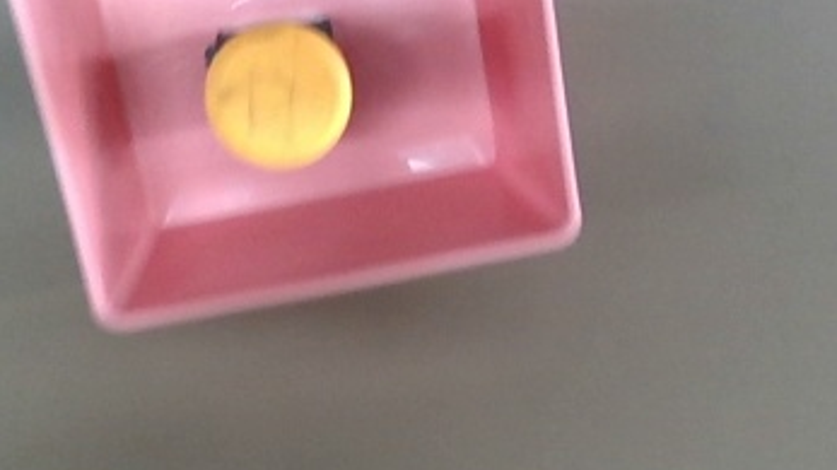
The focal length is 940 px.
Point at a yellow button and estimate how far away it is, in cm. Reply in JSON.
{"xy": [281, 92], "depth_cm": 24.7}
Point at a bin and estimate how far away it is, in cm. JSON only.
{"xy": [522, 44], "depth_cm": 28.6}
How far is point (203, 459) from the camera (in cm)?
35.8
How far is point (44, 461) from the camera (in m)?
0.35
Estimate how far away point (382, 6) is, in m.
0.32
